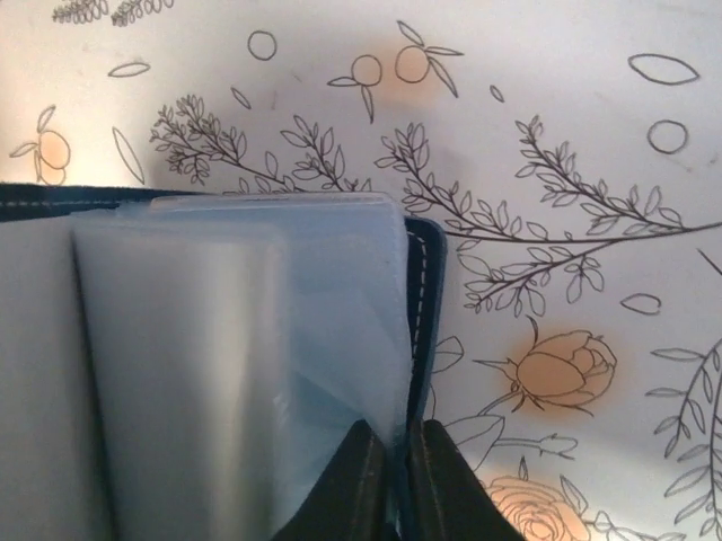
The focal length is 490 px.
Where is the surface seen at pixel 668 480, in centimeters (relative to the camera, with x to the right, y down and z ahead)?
(6.3, 4.3, 9.4)

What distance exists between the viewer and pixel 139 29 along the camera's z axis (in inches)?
4.24

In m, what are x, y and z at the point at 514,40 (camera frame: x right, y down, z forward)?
(0.028, -0.041, 0.085)

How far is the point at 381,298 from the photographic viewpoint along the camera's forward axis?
83 millimetres

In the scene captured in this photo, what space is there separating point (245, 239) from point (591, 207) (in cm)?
6.3

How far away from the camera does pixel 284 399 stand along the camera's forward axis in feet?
0.293

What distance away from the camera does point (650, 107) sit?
8.0 centimetres

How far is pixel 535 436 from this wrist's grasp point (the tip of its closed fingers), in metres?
0.029

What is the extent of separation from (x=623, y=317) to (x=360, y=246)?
0.172 feet

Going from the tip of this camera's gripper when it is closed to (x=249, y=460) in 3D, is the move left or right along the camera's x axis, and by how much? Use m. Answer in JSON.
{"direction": "left", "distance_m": 0.030}

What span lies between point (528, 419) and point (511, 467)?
12 mm

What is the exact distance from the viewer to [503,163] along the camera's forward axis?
9.0 cm

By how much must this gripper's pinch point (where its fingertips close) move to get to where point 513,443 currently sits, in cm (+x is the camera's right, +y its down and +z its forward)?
(2.4, 0.3, 0.8)

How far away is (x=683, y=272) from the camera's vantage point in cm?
8.4

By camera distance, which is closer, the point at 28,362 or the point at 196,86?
the point at 28,362

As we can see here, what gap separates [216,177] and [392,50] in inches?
1.86

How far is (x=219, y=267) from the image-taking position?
86 mm

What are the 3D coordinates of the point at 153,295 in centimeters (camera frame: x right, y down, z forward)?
(-3.7, 0.5, 9.0)

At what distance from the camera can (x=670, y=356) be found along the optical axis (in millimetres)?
88

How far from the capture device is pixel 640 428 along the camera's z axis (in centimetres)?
9.3

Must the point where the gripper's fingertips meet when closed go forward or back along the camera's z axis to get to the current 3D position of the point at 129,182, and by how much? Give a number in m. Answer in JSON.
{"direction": "forward", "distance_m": 0.023}

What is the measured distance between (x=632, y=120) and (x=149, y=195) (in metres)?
0.102

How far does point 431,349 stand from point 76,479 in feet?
0.241

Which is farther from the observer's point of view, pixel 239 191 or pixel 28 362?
pixel 239 191
